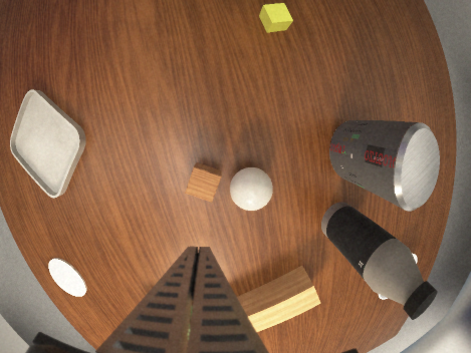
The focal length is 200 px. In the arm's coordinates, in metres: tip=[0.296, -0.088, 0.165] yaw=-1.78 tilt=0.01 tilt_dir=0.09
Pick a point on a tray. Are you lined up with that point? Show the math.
Tray: pixel (46, 142)
Spot straight below the gripper: (207, 196)
Error right in the picture ~ -0.219 m
Error up in the picture ~ 0.068 m
Picture right, in the arm's axes = (cos(yaw), sin(yaw)) = (cos(-1.78), sin(-1.78)) = (-0.208, -0.978)
Picture up, in the arm's axes = (-sin(yaw), cos(yaw)) = (0.978, -0.208)
Move = error right * picture right + error up * picture up = -0.219 * (-0.208, -0.978) + 0.068 * (0.978, -0.208) = (0.112, 0.200) m
New position = tip + move = (0.296, -0.088) + (0.112, 0.200) = (0.408, 0.112) m
Distance to move = sqrt(0.112**2 + 0.200**2) = 0.229 m
Lined up (within 0.02 m)? 0.229 >= 0.02, so no
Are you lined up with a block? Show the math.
Block: pixel (203, 182)
Spot straight below the gripper: (207, 196)
Error right in the picture ~ -0.004 m
Error up in the picture ~ 0.014 m
Picture right, in the arm's axes = (cos(yaw), sin(yaw)) = (cos(-1.78), sin(-1.78)) = (-0.208, -0.978)
Picture up, in the arm's axes = (-sin(yaw), cos(yaw)) = (0.978, -0.208)
Move = error right * picture right + error up * picture up = -0.004 * (-0.208, -0.978) + 0.014 * (0.978, -0.208) = (0.015, 0.001) m
New position = tip + move = (0.296, -0.088) + (0.015, 0.001) = (0.311, -0.087) m
Distance to move = sqrt(0.015**2 + 0.001**2) = 0.015 m
Lined up (within 0.02 m)? 0.015 < 0.02, so yes
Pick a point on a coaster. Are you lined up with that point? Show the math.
Coaster: pixel (67, 277)
Spot straight below the gripper: (207, 196)
Error right in the picture ~ -0.254 m
Error up in the picture ~ -0.159 m
Picture right, in the arm's axes = (cos(yaw), sin(yaw)) = (cos(-1.78), sin(-1.78)) = (-0.208, -0.978)
Picture up, in the arm's axes = (-sin(yaw), cos(yaw)) = (0.978, -0.208)
Move = error right * picture right + error up * picture up = -0.254 * (-0.208, -0.978) + (-0.159) * (0.978, -0.208) = (-0.103, 0.281) m
New position = tip + move = (0.296, -0.088) + (-0.103, 0.281) = (0.193, 0.193) m
Distance to move = sqrt((-0.103)**2 + 0.281**2) = 0.299 m
Lined up (within 0.02 m)? 0.299 >= 0.02, so no
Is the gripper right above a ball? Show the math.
Ball: pixel (251, 189)
Spot straight below the gripper: (207, 196)
Error right in the picture ~ 0.039 m
Error up in the picture ~ 0.011 m
Picture right, in the arm's axes = (cos(yaw), sin(yaw)) = (cos(-1.78), sin(-1.78)) = (-0.208, -0.978)
Picture up, in the arm's axes = (-sin(yaw), cos(yaw)) = (0.978, -0.208)
Move = error right * picture right + error up * picture up = 0.039 * (-0.208, -0.978) + 0.011 * (0.978, -0.208) = (0.003, -0.040) m
New position = tip + move = (0.296, -0.088) + (0.003, -0.040) = (0.299, -0.128) m
Distance to move = sqrt(0.003**2 + (-0.040)**2) = 0.040 m
Lined up (within 0.02 m)? 0.040 >= 0.02, so no
